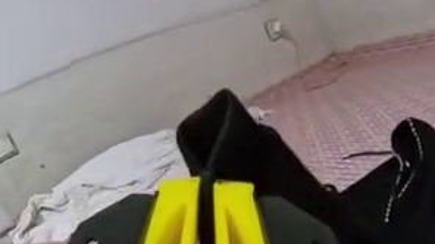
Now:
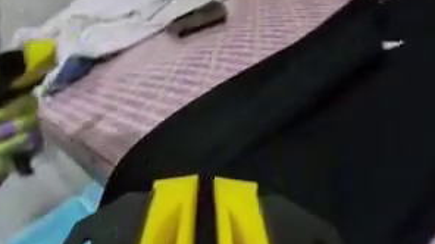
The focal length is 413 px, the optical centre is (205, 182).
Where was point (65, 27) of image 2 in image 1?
[74, 194]
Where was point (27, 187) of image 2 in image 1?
out of view
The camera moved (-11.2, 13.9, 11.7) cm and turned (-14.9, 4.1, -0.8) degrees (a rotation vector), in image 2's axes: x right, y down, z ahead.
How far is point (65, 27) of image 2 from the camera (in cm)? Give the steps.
Match in image 1: (74, 194)
Lens distortion: too large to triangulate
Estimated depth ≈ 101.9 cm
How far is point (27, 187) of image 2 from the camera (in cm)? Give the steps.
Match in image 1: out of view, so can't triangulate
Estimated depth ≈ 142.6 cm
